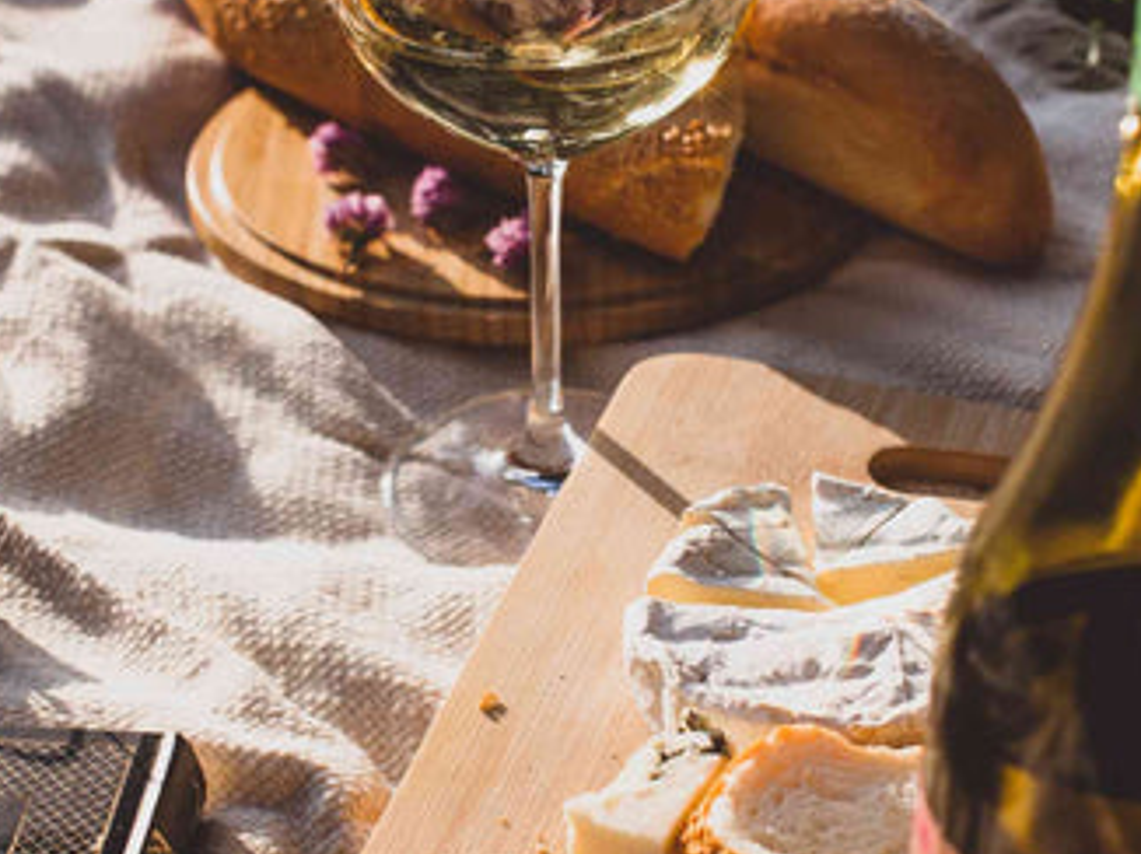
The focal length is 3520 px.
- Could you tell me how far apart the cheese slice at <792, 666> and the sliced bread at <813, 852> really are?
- A string stretched from the cheese slice at <792, 666> to the sliced bread at <813, 852> would measure 0.051 meters.
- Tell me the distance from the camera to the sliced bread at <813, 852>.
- The range from the camera to the sliced bread at <813, 852> is 0.653 meters.
